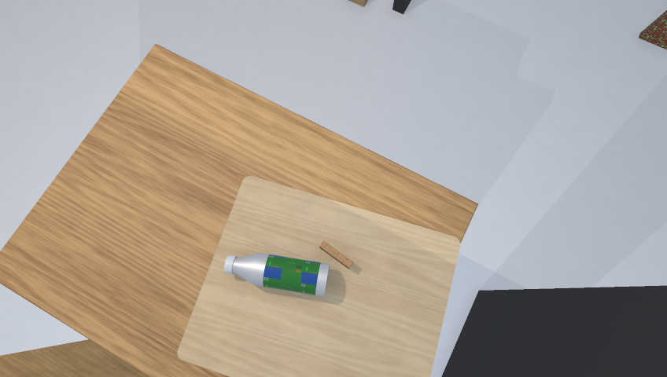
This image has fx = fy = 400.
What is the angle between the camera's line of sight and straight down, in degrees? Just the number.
15

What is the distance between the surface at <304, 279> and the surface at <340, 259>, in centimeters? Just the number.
7.2

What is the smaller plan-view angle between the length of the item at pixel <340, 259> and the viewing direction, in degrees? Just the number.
53

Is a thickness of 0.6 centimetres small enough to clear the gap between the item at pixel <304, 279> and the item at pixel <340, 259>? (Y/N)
Y.

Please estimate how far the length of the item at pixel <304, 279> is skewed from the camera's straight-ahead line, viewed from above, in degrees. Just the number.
80

